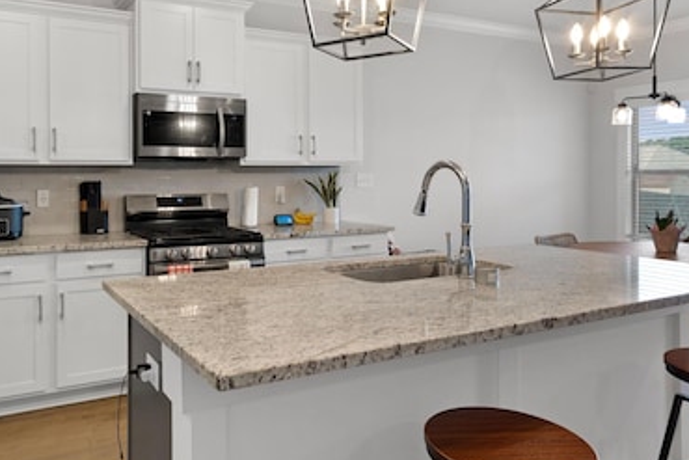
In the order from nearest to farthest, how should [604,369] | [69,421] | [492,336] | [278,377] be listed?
1. [278,377]
2. [492,336]
3. [604,369]
4. [69,421]

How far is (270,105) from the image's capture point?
13.5 ft

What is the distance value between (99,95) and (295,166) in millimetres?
1623

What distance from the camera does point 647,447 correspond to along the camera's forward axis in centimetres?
248

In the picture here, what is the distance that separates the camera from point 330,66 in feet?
14.3

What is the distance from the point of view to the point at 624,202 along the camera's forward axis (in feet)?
20.9

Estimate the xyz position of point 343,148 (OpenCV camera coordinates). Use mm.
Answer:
(-24, -628, 4480)

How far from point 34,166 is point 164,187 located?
2.94ft

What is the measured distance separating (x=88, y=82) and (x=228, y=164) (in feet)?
3.88

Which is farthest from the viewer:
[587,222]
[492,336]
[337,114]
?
[587,222]

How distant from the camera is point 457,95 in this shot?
18.2ft

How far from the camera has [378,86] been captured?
5.02m

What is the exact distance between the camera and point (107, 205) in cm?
377

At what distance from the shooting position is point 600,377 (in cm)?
226

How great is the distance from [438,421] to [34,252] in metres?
2.37

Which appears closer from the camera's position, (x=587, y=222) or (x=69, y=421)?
(x=69, y=421)

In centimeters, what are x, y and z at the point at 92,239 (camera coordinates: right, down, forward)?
(-151, 6, 334)

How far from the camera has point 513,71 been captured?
5951mm

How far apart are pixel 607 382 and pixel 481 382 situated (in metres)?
0.64

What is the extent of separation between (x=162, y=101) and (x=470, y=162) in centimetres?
314

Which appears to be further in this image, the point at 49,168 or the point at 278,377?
the point at 49,168

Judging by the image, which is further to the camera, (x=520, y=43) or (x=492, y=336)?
(x=520, y=43)

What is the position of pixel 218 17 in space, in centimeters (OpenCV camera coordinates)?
(-83, -140, 373)
